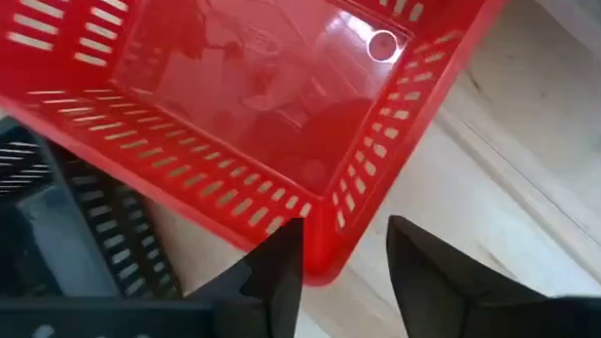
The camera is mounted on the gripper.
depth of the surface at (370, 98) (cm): 14.9
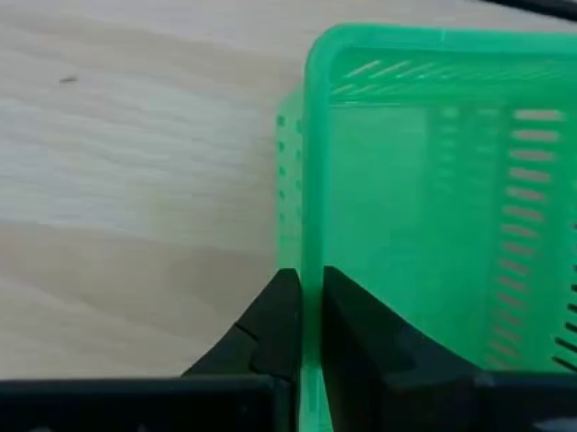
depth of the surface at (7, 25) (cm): 17.0
